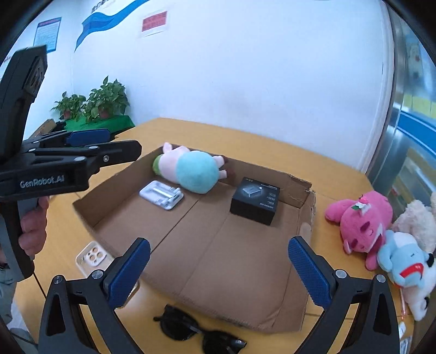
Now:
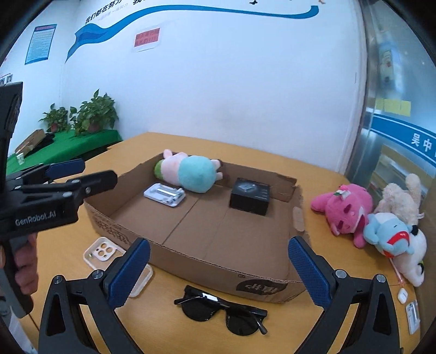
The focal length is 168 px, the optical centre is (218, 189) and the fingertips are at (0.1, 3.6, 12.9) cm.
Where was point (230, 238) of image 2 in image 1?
[225, 251]
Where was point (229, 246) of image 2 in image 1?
[222, 261]
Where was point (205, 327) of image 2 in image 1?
[180, 347]
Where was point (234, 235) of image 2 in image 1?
[230, 248]
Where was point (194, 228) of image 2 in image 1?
[187, 236]
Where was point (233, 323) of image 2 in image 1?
[211, 348]
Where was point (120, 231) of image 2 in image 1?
[105, 241]
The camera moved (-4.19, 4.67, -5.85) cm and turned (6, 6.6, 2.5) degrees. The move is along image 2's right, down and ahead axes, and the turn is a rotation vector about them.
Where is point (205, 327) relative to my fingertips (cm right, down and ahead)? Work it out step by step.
Match in image 1: (180, 347)
Lens distortion: too large to triangulate
Estimated depth: about 18.7 cm
Right of the camera: about -2.0 cm
Down from the camera: about 20.6 cm
Offset = (right, down, depth) - fingertips = (-2.0, 20.6, 18.7) - (0.1, 3.6, 12.9) = (-2.1, 17.0, 5.8) cm
Is that point where the fingertips would close? no
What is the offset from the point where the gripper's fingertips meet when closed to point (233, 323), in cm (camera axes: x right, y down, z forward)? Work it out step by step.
Match in image 1: (211, 348)
Lens distortion: too large to triangulate
Estimated depth: about 19.1 cm
Right of the camera: about 2.3 cm
Down from the camera: about 20.2 cm
Offset = (right, down, depth) - fingertips = (2.3, 20.2, 19.1) - (0.1, 3.6, 12.9) = (2.2, 16.6, 6.2) cm
Is that point where the fingertips would close? no
